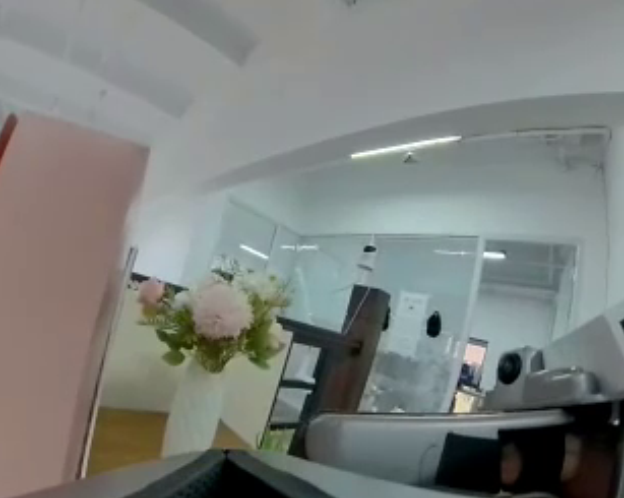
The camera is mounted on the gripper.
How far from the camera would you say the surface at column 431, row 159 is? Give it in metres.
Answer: About 3.277 metres from the camera.
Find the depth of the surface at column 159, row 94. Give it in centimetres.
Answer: The camera is 350.2 centimetres from the surface at column 159, row 94.
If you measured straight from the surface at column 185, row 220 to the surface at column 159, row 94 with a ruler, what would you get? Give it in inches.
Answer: About 70.5 inches apart.
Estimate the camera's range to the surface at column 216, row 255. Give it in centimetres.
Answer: 353.7 centimetres from the camera.
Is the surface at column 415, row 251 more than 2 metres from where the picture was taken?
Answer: yes
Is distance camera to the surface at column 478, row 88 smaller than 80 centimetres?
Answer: no
